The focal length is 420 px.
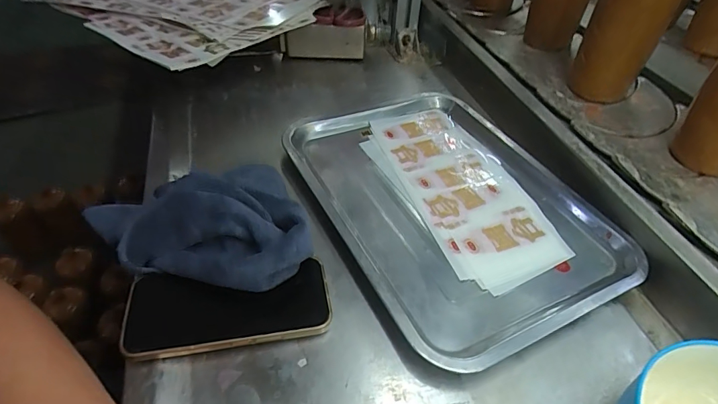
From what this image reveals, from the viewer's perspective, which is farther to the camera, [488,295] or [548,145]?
[548,145]

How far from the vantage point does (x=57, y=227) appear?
40.15 inches

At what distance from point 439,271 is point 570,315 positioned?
11.5 cm

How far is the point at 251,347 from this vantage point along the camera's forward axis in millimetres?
331

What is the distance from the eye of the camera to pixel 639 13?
1.710 feet

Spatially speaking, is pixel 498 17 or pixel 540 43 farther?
pixel 498 17

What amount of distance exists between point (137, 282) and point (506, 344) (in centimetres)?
30.3

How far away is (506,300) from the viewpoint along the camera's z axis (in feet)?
1.25

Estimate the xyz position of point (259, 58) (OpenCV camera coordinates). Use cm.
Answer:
(-16.3, -23.5, 69.4)

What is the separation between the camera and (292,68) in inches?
27.24

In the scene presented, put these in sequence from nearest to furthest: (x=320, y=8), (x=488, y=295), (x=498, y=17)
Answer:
(x=488, y=295) → (x=320, y=8) → (x=498, y=17)

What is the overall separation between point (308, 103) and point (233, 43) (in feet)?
0.43

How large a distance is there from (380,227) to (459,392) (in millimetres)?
172

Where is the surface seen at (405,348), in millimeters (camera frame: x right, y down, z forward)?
(37, 117, 337)

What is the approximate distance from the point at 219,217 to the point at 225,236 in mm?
17

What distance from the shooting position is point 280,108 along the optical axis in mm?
627

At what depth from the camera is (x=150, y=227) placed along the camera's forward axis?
352 millimetres

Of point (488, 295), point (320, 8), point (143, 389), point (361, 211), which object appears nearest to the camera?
point (143, 389)

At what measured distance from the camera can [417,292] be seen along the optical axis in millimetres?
377

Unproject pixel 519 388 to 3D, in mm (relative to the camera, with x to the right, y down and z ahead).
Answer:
(123, 143, 324)

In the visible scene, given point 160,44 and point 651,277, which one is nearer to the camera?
point 651,277

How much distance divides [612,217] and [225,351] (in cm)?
39.7

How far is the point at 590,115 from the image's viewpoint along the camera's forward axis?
0.57m
